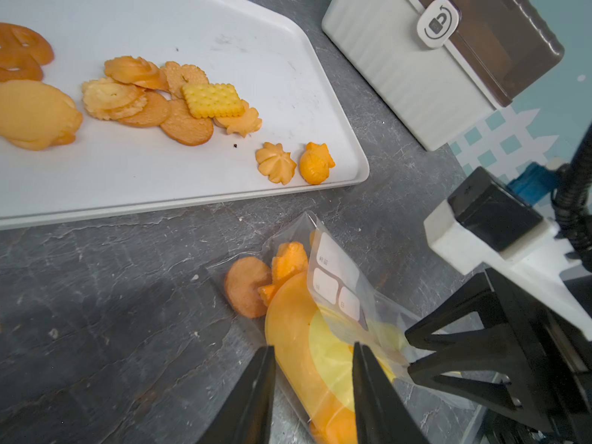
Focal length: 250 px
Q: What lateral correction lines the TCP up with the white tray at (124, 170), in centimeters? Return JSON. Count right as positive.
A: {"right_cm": -13.0}
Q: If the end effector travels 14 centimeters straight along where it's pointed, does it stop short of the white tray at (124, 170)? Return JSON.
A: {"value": false}
